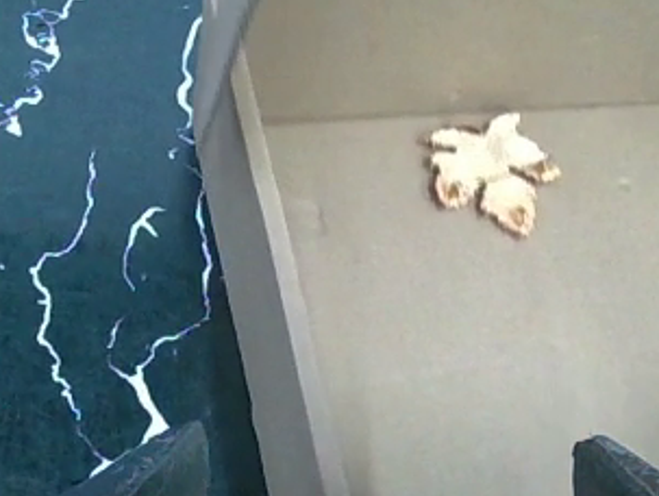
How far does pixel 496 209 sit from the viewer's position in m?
0.273

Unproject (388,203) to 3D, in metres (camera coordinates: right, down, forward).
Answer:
(0.019, -0.013, 0.267)

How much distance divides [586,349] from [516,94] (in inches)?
3.42

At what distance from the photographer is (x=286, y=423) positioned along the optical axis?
0.185 meters

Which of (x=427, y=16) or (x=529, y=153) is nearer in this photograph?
(x=427, y=16)

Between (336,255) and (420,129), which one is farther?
(420,129)

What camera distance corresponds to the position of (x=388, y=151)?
274mm

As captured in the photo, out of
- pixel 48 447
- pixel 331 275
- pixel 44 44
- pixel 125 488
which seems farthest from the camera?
pixel 44 44

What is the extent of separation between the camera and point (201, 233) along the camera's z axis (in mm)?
257

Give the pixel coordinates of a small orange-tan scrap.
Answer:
[494, 177]

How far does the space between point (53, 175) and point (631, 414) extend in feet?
0.620

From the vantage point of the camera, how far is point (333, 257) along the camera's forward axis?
0.255 metres

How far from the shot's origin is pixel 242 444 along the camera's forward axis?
0.230 meters

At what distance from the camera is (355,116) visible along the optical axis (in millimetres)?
274

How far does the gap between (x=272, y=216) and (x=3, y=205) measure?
0.339 feet

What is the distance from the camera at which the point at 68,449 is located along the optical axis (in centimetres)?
22.0

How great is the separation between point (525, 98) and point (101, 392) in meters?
0.165

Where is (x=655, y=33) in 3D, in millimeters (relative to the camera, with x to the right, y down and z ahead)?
(103, -68, 268)
